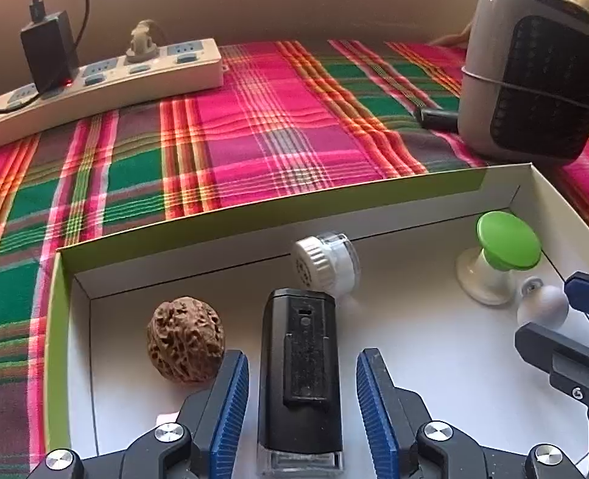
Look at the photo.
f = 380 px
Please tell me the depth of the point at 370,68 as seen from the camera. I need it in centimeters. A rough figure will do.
Roughly 35 cm from the viewpoint.

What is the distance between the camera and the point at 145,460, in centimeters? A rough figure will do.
Roughly 6 cm.

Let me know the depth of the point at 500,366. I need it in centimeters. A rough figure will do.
About 14 cm from the camera.

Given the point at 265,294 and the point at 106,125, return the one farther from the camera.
That would be the point at 106,125.

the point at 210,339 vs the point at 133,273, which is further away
I'd go with the point at 133,273.

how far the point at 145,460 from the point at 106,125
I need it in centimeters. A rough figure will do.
That's roughly 27 cm.

